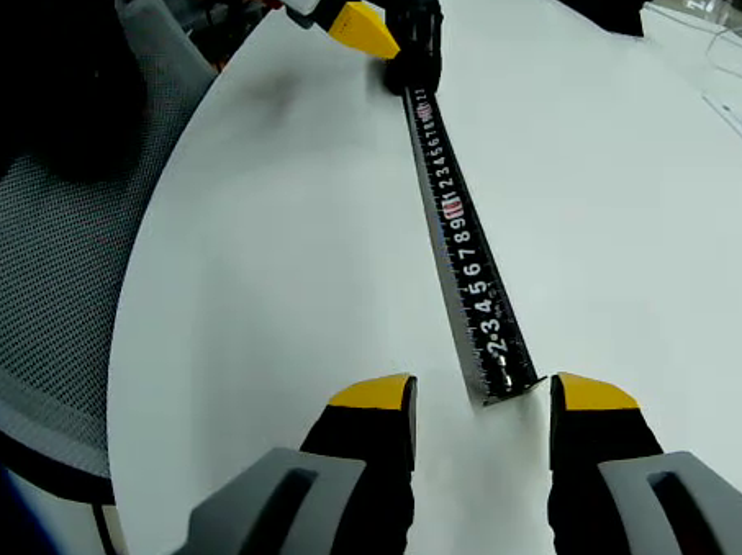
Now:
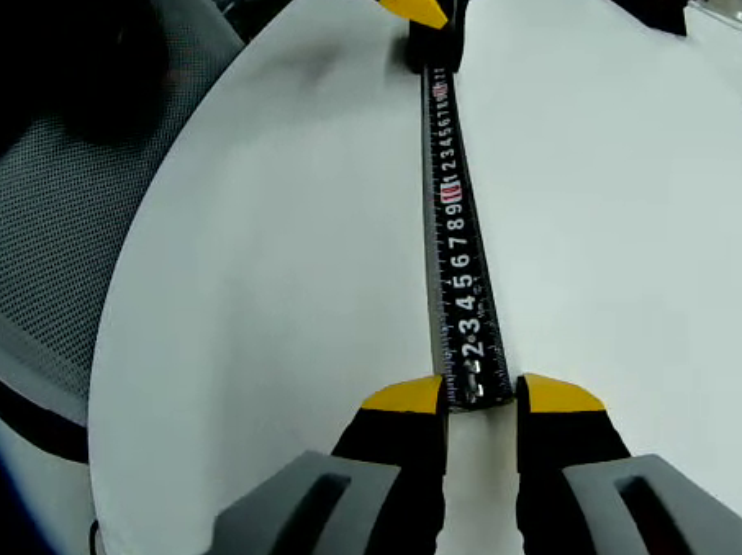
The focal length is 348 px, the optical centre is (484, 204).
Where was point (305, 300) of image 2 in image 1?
[328, 324]
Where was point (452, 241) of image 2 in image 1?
[462, 252]
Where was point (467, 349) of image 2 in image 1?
[491, 346]
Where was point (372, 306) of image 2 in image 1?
[395, 322]
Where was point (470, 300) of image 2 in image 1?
[487, 303]
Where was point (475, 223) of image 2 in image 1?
[481, 234]
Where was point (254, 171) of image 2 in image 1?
[251, 202]
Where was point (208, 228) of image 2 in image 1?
[213, 264]
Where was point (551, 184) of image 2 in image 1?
[538, 192]
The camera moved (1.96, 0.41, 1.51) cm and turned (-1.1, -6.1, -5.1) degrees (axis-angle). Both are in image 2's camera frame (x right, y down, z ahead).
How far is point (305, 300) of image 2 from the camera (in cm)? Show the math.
Match in image 1: (328, 324)
Lens distortion: too large to triangulate
Depth by eye: about 14.2 cm
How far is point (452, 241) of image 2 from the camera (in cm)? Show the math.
Match in image 1: (462, 252)
Lens distortion: small
Corrected for the turn = (462, 252) rotated by (1.1, 6.1, 5.1) degrees = (495, 245)
Disparity in x = 495 - 452 = 43 px
Pixels from centre = 495 - 484 = 11 px
Depth = (focal length * move right - pixels from centre * move ahead) / disparity = (348 * 1.96 - 11 * 1.51) / 43 = (682.08 - 16.61) / 43 = 665.47 / 43 = 15.5 cm
